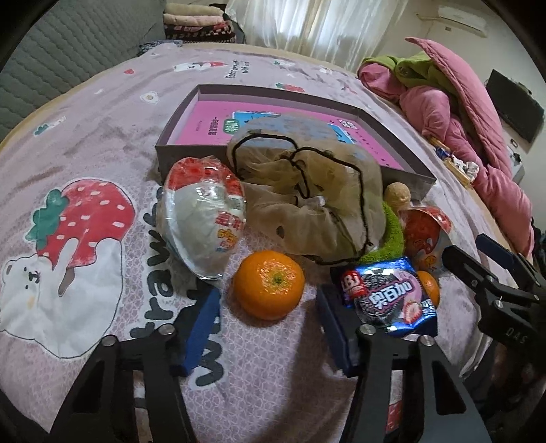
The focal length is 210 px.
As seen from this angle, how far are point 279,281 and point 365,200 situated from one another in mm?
67

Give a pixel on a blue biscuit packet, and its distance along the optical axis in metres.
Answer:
(389, 296), 0.106 metres

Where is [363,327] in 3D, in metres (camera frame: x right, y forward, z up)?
(0.039, 0.074, -0.039)

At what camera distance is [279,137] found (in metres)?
0.119

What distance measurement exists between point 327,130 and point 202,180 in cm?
8.7

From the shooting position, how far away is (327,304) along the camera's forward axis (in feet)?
0.316

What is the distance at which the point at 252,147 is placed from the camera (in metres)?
0.121

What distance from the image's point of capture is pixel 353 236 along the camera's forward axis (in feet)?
0.378

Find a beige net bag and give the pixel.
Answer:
[307,190]

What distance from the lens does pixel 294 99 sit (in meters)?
0.306

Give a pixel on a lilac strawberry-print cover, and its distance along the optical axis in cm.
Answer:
[102, 142], 17.6 cm

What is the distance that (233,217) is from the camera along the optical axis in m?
0.107

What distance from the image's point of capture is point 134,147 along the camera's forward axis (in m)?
0.182

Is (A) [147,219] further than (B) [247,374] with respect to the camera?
Yes

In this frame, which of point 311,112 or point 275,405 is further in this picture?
point 311,112

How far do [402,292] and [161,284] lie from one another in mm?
143

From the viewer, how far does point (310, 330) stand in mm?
110

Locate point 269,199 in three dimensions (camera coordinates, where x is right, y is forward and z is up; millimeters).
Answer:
(0, 128, 21)

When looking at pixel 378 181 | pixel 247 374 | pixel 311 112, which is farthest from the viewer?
pixel 311 112

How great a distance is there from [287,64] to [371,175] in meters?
0.743
